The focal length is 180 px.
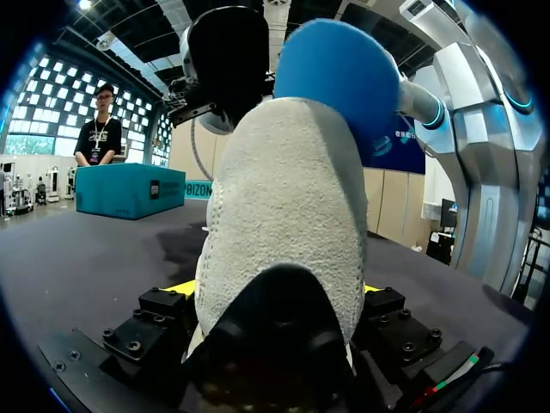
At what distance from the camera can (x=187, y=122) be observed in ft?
7.567

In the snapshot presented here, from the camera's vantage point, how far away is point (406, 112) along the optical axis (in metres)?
0.376

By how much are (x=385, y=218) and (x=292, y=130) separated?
8.730 ft

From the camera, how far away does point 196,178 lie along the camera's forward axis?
2.401m

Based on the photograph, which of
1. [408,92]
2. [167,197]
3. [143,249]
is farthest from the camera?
[167,197]

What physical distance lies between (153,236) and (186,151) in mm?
2541

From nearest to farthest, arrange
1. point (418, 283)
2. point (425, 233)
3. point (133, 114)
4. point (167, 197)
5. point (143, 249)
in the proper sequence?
point (418, 283)
point (143, 249)
point (167, 197)
point (425, 233)
point (133, 114)

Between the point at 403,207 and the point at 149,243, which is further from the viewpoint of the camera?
the point at 403,207

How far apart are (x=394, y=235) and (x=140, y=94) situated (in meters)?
8.141

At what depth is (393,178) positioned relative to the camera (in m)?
2.105

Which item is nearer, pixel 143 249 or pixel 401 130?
pixel 143 249

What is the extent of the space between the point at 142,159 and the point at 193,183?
5687mm

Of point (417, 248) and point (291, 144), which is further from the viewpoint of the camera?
point (417, 248)

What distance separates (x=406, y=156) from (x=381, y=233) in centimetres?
119.0

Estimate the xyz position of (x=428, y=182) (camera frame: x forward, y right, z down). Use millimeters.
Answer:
(2040, 2415, -437)

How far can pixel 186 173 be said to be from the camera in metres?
2.405

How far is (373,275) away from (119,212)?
0.546m

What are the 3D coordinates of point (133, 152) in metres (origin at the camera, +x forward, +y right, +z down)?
(4.797, -4.961, -2.064)

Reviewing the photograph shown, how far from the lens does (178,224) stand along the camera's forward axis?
38.2 cm

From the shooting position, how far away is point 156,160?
17.761ft

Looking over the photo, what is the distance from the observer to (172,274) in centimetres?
16.3

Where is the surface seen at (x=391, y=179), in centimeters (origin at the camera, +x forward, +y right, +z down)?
(211.0, 163.5, -43.6)

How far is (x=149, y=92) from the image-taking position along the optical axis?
438.2 cm
